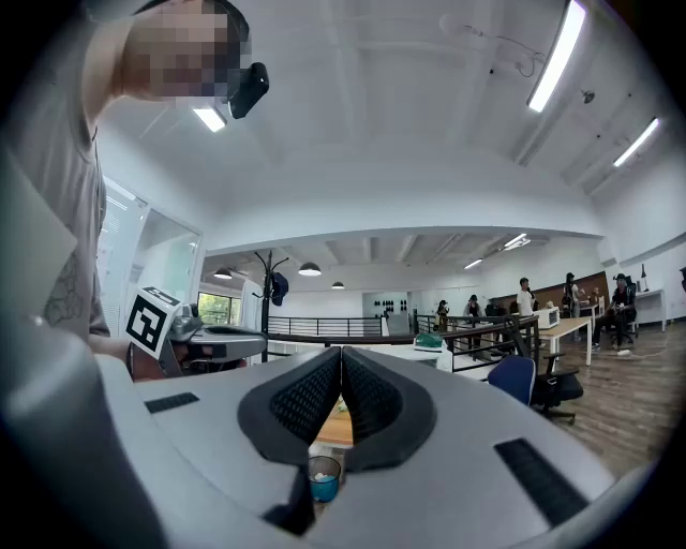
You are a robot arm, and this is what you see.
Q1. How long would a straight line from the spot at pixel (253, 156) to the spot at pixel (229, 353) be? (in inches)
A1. Somewhere around 115.1 in.

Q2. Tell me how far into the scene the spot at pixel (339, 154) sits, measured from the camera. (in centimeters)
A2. Roughly 212.7 cm from the viewpoint.

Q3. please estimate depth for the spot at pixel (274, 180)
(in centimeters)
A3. The spot at pixel (274, 180) sits about 226.7 cm away.

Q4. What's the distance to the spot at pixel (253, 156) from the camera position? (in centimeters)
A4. 201.6 cm, roughly.

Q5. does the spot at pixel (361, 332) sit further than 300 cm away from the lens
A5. yes

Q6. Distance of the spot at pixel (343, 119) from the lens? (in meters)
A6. 1.715 m from the camera.

